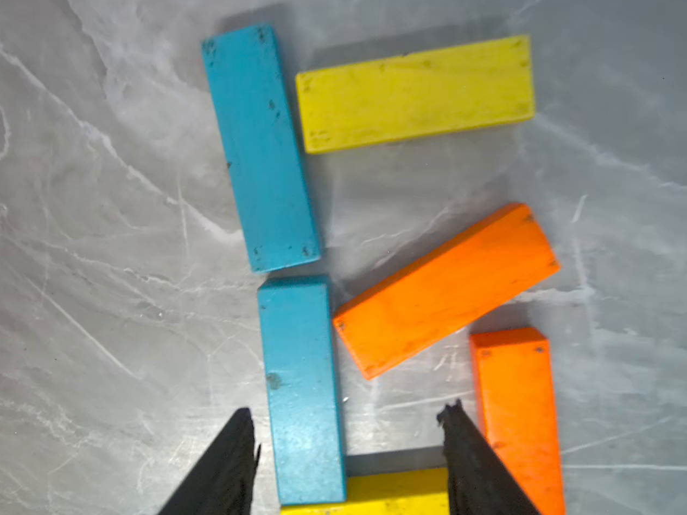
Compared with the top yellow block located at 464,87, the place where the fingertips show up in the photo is lower.
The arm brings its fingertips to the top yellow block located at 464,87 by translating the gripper 43mm right, 68mm up and 85mm forward.
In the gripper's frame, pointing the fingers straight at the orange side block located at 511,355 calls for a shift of 65mm right and 25mm down.
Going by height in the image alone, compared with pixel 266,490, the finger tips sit higher.
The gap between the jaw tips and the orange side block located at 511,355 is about 85mm.
